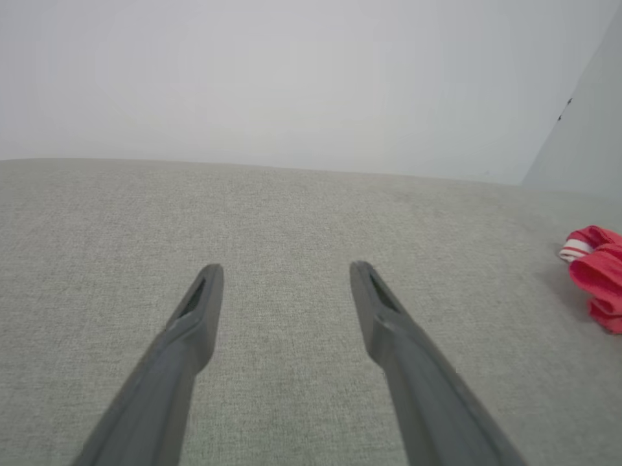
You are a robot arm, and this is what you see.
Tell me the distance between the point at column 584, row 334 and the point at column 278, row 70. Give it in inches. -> 19.9 inches
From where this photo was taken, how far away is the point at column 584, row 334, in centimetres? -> 25.2 centimetres
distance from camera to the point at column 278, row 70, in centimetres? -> 51.5 centimetres
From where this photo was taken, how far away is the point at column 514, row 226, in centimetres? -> 36.7 centimetres
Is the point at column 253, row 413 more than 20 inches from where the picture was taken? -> no
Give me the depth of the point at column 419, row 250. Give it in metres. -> 0.297 metres
